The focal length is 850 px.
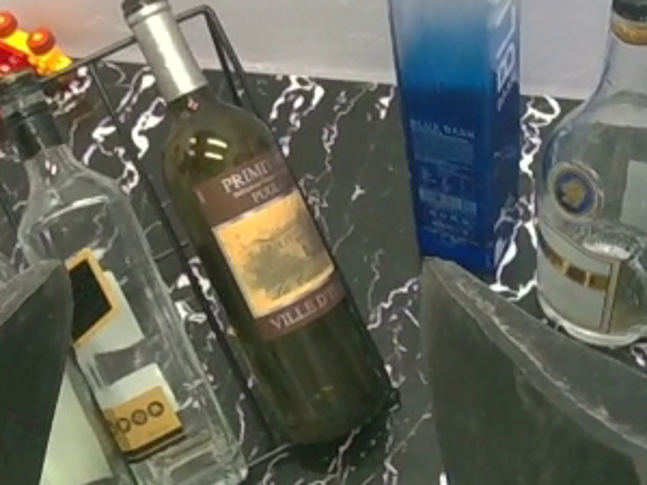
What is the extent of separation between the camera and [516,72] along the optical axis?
527 mm

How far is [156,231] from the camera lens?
2.295 ft

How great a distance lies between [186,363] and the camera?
1.643 feet

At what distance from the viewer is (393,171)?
0.701 m

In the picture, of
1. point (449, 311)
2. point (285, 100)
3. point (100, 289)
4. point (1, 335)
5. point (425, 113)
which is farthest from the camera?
point (285, 100)

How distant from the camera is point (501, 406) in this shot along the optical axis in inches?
4.23

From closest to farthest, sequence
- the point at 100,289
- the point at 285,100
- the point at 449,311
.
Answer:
the point at 449,311 < the point at 100,289 < the point at 285,100

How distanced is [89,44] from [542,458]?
845mm

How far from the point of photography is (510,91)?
20.69 inches

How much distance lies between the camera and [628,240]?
1.602ft

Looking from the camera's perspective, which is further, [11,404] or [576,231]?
[576,231]

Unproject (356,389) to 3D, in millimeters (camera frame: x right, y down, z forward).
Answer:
(19, 87, 519)

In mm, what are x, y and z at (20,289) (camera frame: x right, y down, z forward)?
(-45, 7, 125)

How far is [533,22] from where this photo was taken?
0.687 metres

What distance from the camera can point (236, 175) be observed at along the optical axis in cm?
49.0

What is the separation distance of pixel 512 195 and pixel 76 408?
0.326 m

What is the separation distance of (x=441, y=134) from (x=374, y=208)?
15.6cm

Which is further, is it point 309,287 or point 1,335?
point 309,287

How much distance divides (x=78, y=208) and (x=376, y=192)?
0.918 ft

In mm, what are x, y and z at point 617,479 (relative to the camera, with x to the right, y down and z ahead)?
(25, 20, 76)

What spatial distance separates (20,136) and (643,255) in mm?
368

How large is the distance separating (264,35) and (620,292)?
0.413 metres
